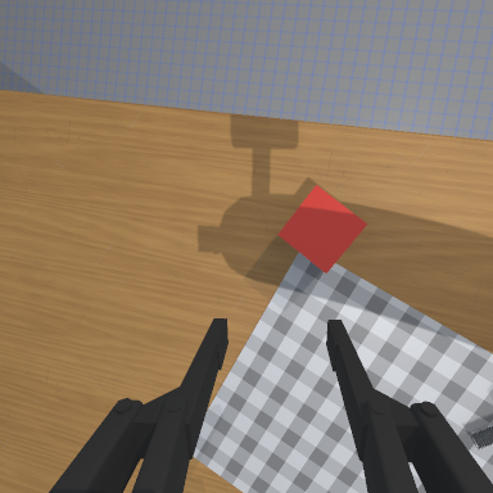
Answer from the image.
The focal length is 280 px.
If we only count the gripper's forward direction, how far is the spot at (313, 320) from the fingertips? No need to be exact. Tell me briefly.
=> About 11 centimeters along the axis.
Give the horizontal offset in the image from the fingertips to the block near (321, 229). No need to be exact. Tell me briefly.
=> About 3 centimeters to the right, I think.
What left-right and up-down translation of the end effector aligns it with the spot at (188, 144), leaving depth alone? No need to be exact. Answer in a sentence.
=> Translate 9 centimeters to the left and 9 centimeters up.
